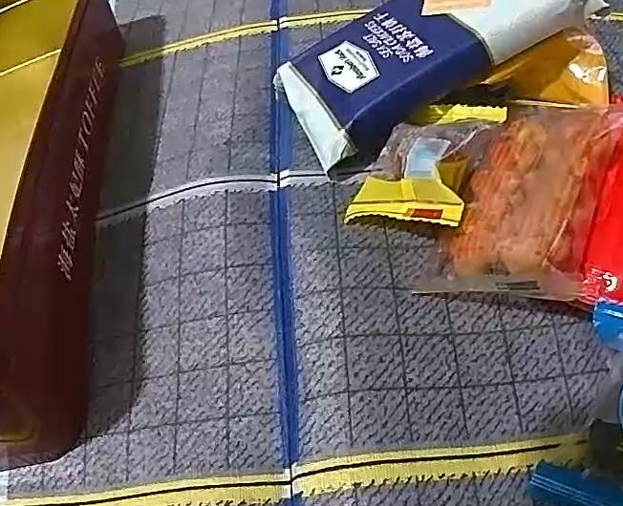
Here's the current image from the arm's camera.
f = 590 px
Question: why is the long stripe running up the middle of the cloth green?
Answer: It's blue, not green.

Question: What distance is the spot at (593, 133) from the camera at? Measure in meters. Tell me briefly.
Answer: Close to 0.181 m.

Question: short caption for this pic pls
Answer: Packaged snacks on a grey checked cloth

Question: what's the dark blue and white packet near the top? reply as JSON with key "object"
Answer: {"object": "pack of sea salt soda crackers"}

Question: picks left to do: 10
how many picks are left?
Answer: There are 10 picks left.

